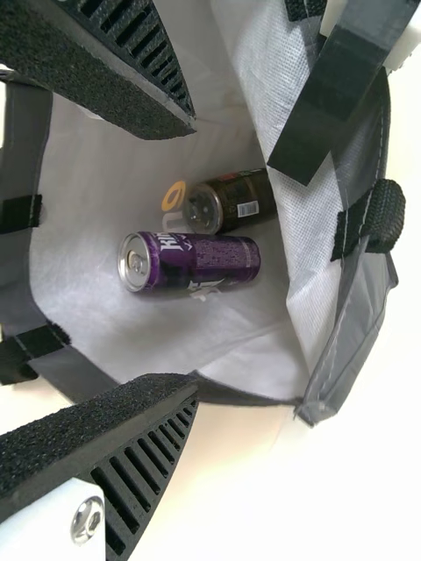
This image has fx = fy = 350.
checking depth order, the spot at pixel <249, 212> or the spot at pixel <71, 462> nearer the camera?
spot at pixel <71, 462>
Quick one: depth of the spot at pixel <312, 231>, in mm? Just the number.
184
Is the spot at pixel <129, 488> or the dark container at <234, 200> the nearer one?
spot at pixel <129, 488>
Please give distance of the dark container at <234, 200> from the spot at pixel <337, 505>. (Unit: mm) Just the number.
322
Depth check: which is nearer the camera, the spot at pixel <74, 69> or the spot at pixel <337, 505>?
spot at pixel <74, 69>
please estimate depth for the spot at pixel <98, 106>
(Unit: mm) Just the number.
92
